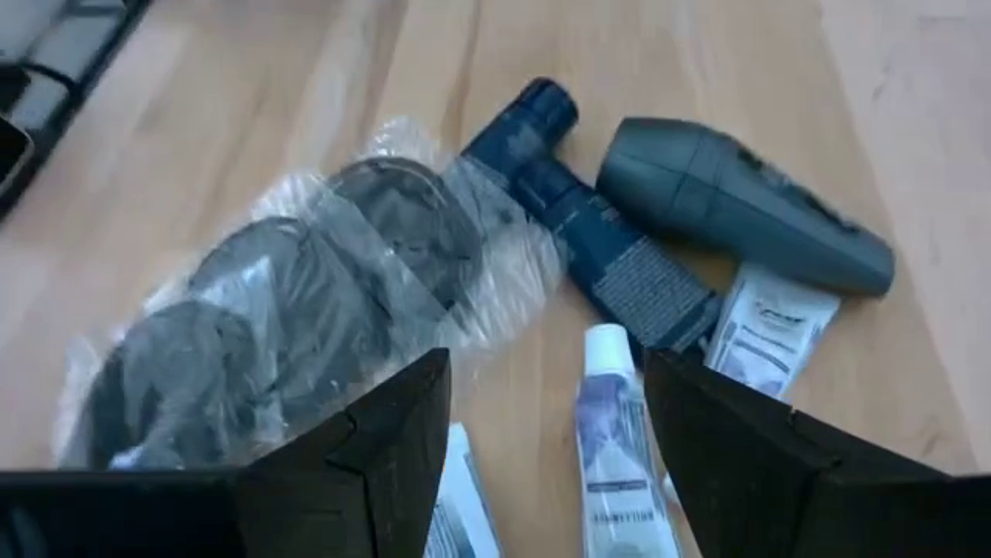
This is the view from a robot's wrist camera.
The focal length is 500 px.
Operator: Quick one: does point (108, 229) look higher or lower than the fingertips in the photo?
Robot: Higher.
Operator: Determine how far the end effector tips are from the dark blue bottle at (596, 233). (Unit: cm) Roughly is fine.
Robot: About 9cm.
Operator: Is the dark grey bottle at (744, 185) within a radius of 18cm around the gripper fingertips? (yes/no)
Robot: Yes.
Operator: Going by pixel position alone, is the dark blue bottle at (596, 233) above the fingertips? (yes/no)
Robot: Yes.
